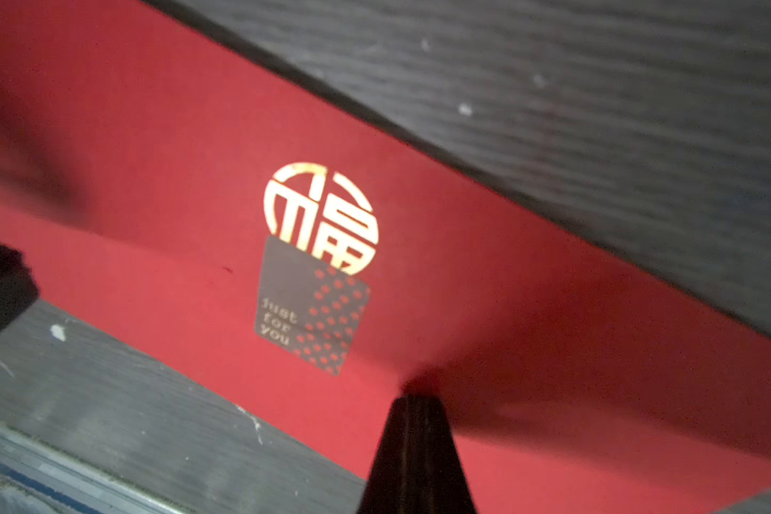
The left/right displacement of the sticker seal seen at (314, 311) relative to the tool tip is 1.1 in to the left.
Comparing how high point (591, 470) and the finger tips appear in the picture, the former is lower.
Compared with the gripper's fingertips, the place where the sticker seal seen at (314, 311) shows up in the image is higher.
